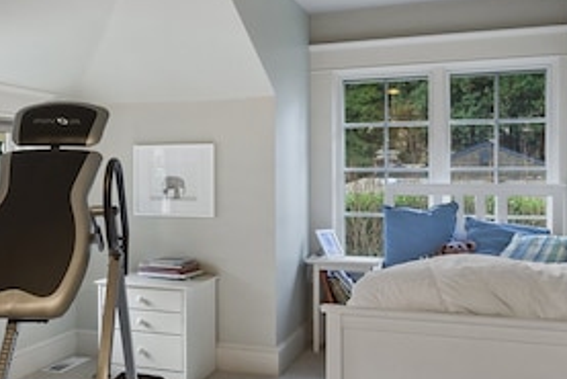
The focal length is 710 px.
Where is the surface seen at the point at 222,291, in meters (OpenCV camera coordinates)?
(-0.40, 0.67, 4.53)

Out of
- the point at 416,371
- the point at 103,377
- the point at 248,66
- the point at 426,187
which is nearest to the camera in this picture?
the point at 103,377

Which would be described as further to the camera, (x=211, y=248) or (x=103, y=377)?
(x=211, y=248)

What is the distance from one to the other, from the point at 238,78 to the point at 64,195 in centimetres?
202

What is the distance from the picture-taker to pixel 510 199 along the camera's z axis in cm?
502

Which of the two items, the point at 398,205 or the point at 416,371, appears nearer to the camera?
the point at 416,371

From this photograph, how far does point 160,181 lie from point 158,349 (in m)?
1.17

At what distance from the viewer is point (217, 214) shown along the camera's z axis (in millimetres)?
4550

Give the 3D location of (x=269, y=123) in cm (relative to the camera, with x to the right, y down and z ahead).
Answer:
(-10, -39, 448)

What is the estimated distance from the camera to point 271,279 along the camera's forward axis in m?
4.46

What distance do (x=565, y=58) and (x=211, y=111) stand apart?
2.30 m

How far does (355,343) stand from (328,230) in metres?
2.42

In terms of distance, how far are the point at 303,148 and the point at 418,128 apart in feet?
2.73

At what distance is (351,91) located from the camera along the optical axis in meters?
5.41

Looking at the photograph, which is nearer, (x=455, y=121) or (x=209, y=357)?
(x=209, y=357)

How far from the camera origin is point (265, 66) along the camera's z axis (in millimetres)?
4316

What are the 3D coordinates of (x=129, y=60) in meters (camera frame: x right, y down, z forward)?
(-0.95, -0.78, 4.39)

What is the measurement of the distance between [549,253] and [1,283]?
2.90 m

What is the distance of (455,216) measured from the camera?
4.62 meters

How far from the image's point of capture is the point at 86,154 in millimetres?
2686

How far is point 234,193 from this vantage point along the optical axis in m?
4.52

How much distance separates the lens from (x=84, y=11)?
12.9 ft

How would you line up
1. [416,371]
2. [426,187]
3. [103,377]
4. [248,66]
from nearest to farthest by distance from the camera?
[103,377] < [416,371] < [248,66] < [426,187]
